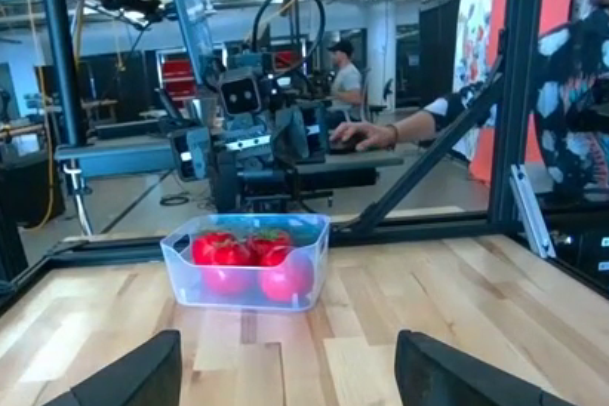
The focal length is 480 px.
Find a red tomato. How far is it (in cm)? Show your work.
Position in the image: (270, 239)
Edge pixels: (250, 248), (289, 234)
Apparent size = √((289 − 250)² + (248 − 234)²) = 41 px
Real size ≈ 5.7 cm
Depth = focal length × real size / apparent size = 480 × 5.7 / 41 = 66.7 cm
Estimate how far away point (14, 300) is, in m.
0.664
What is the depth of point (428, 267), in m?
0.654
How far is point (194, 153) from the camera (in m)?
0.574
